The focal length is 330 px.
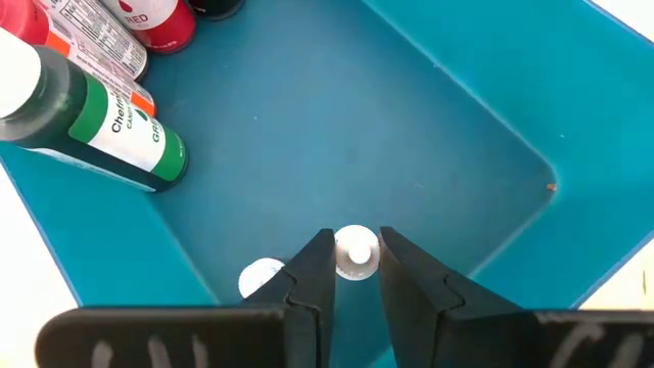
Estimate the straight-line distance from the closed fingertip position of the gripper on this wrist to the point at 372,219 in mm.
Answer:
52

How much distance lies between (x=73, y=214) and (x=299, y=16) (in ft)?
0.502

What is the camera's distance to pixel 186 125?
18.4cm

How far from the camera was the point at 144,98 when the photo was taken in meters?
0.176

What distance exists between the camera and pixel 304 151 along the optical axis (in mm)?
173

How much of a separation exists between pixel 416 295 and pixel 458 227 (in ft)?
0.319

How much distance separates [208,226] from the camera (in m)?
0.169

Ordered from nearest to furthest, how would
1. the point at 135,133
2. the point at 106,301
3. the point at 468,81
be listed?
the point at 106,301
the point at 135,133
the point at 468,81

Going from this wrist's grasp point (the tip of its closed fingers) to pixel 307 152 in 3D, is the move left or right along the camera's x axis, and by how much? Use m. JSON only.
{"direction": "left", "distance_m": 0.022}

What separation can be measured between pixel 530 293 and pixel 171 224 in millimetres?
162

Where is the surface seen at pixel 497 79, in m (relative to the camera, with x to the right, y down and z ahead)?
(0.078, -0.050, 0.153)

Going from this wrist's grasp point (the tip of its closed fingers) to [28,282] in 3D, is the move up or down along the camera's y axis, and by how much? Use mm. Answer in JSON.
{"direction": "down", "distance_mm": 32}

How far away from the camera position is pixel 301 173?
17.0 centimetres

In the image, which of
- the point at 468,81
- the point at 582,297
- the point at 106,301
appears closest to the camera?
the point at 582,297

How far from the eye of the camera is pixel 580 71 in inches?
4.71

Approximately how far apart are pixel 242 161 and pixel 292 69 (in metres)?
0.059

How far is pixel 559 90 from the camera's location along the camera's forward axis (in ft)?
0.433

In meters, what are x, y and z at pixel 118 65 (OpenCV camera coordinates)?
(-0.112, -0.064, 0.174)

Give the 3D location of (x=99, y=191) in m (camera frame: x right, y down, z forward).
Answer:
(-0.102, 0.002, 0.146)

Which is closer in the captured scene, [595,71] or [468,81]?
[595,71]

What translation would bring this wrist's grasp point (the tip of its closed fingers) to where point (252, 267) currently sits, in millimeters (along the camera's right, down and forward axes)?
(-40, 12, 19)

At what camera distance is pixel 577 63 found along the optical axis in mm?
119

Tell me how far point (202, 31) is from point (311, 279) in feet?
0.611

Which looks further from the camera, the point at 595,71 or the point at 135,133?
the point at 135,133

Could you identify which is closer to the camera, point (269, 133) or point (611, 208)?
point (611, 208)

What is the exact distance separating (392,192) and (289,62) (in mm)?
94

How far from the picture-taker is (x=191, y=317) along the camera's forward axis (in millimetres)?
35
